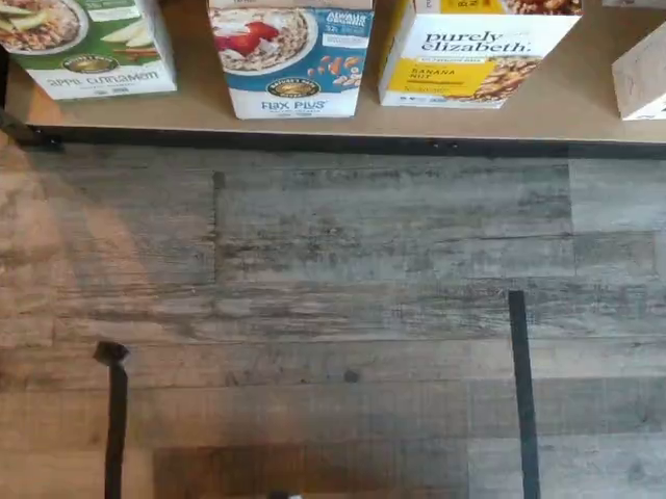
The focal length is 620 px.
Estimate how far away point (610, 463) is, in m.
0.721
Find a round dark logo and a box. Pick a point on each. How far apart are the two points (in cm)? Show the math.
Round dark logo: at (285, 87), depth ≈ 58.2 cm
Box: at (84, 49), depth ≈ 54.5 cm
Offset in the image plane ≈ 17.1 cm
Depth offset = 58.2 - 54.5 = 3.7 cm
Total distance = sqrt(offset in the image plane^2 + depth offset^2) = sqrt(17.1^2 + 3.7^2) = 17.5 cm
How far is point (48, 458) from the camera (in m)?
0.693
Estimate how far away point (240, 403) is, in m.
0.707
